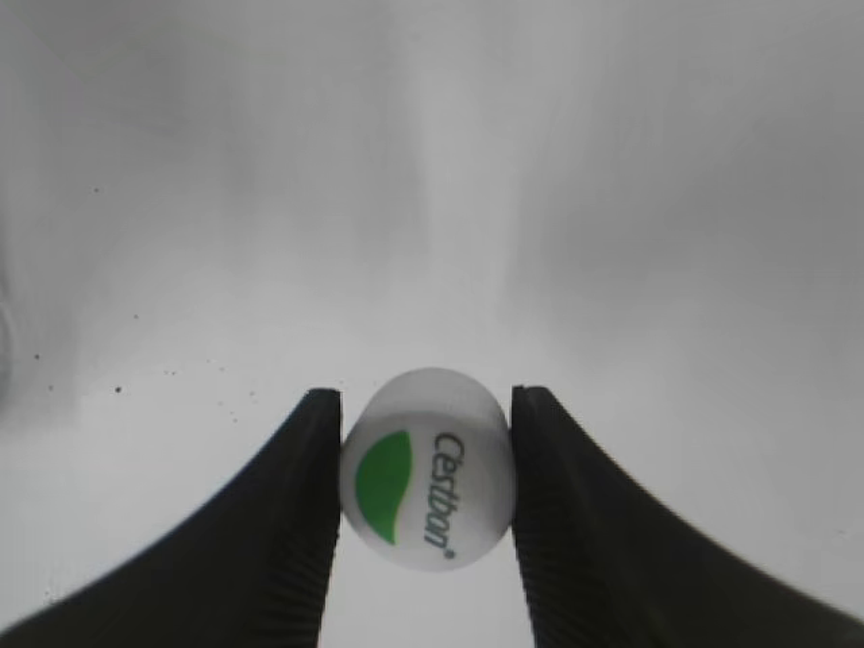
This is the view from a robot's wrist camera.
Depth to the cap, please. Give it in millimetres. No need to be exact. Use a full sentence.
Answer: The distance between the lens and the cap is 105 mm.
Jaw opening for the cap? Give it in millimetres. No need to be exact. Use a full sentence.
Answer: The width of the cap is 28 mm.
